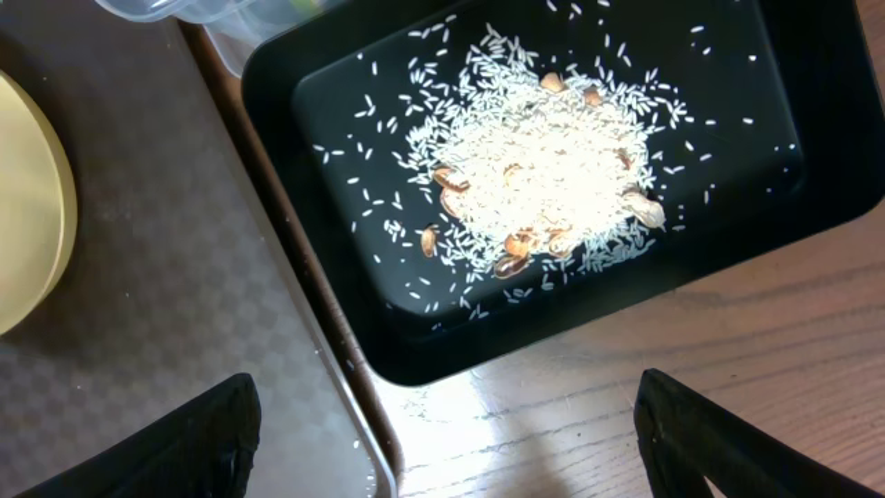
The black tub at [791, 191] — depth in centimetres? Number only.
Answer:
24.8
how far forward along the approach axis is the round yellow plate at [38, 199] relative to the finger tips
Give it in centimetres. Number only.
Answer:
18.1
Sideways, where's the round yellow plate compared to the fingertips in centimetres?
Answer:
24.2 left
Would lining up on the black tub mean heading right? True or false?
Answer:
true
